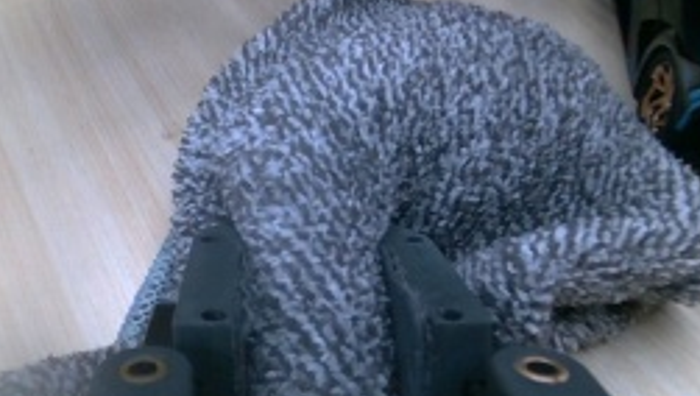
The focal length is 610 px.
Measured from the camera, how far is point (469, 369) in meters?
0.072

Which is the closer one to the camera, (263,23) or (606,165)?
(606,165)

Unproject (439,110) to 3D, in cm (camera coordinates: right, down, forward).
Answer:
(1.3, -1.4, 9.9)

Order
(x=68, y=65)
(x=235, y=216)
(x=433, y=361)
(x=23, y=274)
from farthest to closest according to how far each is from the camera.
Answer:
1. (x=68, y=65)
2. (x=23, y=274)
3. (x=235, y=216)
4. (x=433, y=361)

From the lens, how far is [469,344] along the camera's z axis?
7.1 centimetres

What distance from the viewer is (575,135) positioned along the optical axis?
103mm

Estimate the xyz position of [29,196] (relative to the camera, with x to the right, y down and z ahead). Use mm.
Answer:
(-85, -1, 151)

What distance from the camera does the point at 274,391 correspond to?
73 mm

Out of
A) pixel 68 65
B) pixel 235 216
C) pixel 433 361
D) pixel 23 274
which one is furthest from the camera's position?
pixel 68 65

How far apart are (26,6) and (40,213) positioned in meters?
0.090

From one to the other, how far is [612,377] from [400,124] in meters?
0.061

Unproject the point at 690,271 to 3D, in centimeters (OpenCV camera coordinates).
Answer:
(4.9, 1.1, 9.5)

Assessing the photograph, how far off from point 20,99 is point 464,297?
0.153 meters

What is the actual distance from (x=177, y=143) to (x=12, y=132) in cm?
5.1

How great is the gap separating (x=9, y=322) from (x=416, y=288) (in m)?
0.104

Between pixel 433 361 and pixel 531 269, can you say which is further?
pixel 531 269

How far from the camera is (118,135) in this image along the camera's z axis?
16.2 centimetres

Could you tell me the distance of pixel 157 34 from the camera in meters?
0.184

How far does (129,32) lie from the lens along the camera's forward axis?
186 millimetres

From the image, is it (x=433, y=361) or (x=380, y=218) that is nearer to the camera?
(x=433, y=361)

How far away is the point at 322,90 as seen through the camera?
0.098 m

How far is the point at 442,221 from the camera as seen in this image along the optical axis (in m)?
0.100

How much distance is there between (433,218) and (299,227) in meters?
0.024
